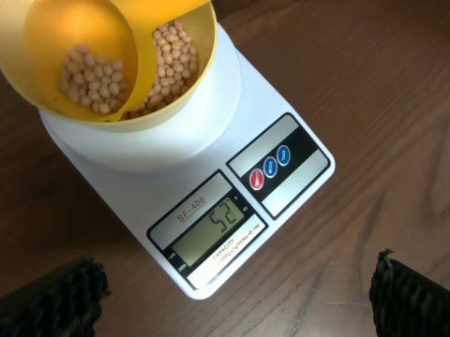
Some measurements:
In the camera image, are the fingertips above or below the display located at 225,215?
Below.
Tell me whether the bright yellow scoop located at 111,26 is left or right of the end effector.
Left.
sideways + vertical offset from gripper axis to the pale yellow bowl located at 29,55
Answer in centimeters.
Left: 12.1 centimeters and up: 5.5 centimeters.
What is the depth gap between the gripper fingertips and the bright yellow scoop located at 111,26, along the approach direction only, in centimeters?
14.5 centimeters.
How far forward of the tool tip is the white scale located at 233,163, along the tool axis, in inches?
5.3 inches.
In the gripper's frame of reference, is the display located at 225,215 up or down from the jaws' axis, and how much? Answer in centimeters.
Down: 5.3 centimeters.
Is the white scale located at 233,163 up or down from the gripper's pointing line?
Down.
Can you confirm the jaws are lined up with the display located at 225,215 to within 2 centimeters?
No.
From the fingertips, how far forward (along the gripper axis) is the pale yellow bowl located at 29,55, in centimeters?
11.2 centimeters.
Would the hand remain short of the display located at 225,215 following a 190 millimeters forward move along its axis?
No.
